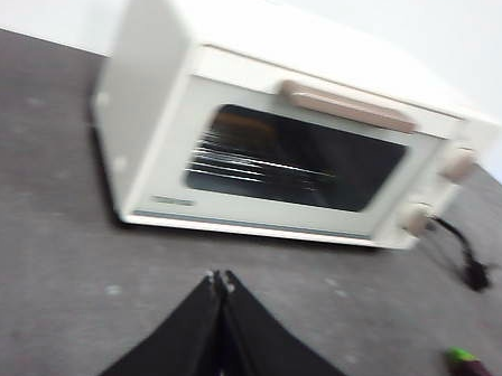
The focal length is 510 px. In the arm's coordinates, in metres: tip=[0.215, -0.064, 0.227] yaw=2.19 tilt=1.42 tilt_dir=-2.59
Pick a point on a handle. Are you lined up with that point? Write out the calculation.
Handle: at (329, 103)
Spot straight below the gripper: below the image
Error right in the image: about 0.100 m
Error up in the image: about 0.285 m
Image right, in the arm's axes = (cos(yaw), sin(yaw)) = (cos(2.19), sin(2.19)) = (-0.580, 0.814)
Image up, in the arm's axes = (-sin(yaw), cos(yaw)) = (-0.814, -0.580)
Move = error right * image right + error up * image up = 0.100 * (-0.580, 0.814) + 0.285 * (-0.814, -0.580) = (-0.290, -0.084) m
New position = tip + move = (0.215, -0.064) + (-0.290, -0.084) = (-0.075, -0.148) m
Distance to move = sqrt((-0.290)^2 + (-0.084)^2) = 0.302 m
Lined up (within 0.02 m)? 0.302 >= 0.02, so no
